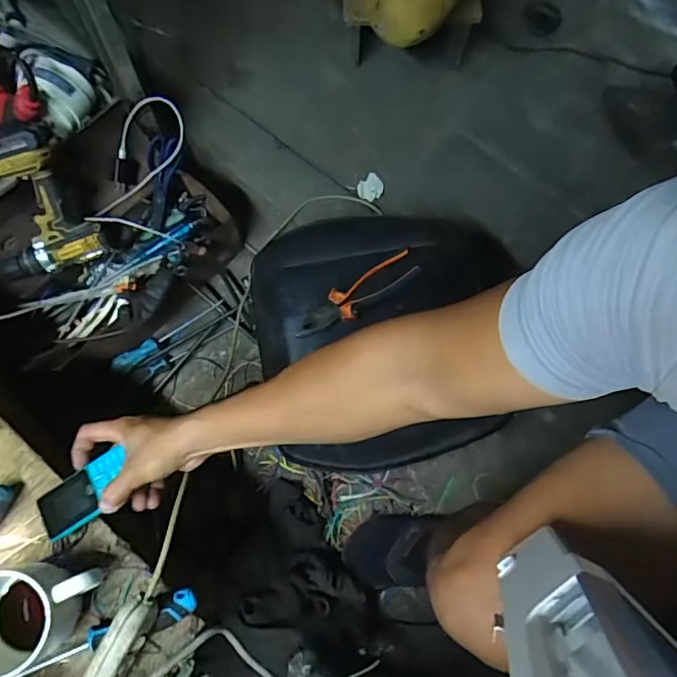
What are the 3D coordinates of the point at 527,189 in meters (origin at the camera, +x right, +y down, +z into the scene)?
(0.410, -0.324, 1.147)

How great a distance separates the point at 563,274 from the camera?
0.959ft

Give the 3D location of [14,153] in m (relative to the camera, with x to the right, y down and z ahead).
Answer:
(-0.475, -0.271, 0.777)

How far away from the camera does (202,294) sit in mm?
1001

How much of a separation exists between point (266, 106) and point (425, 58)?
0.366m

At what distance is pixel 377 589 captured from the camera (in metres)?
0.883

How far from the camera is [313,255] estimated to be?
0.743 metres

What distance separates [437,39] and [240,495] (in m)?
1.010

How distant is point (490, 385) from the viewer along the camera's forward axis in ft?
1.208

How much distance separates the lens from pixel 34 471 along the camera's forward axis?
60.7 centimetres

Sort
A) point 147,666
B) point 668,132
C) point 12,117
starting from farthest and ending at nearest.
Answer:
point 668,132, point 12,117, point 147,666

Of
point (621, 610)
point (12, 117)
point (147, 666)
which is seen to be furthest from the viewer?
point (12, 117)

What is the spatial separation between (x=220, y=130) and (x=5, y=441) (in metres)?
0.785

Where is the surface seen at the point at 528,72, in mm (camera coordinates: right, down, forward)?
(444, -622, 1236)

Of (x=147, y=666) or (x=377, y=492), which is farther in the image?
(x=377, y=492)

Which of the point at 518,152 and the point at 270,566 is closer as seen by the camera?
the point at 270,566

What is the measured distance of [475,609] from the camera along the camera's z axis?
0.414 metres

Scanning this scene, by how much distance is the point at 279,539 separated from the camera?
0.867 meters

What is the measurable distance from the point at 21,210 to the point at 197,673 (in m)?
0.763

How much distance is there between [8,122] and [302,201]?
53.0 centimetres

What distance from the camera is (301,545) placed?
87.3cm

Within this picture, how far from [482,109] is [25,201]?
3.058 feet

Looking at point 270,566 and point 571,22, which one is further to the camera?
point 571,22
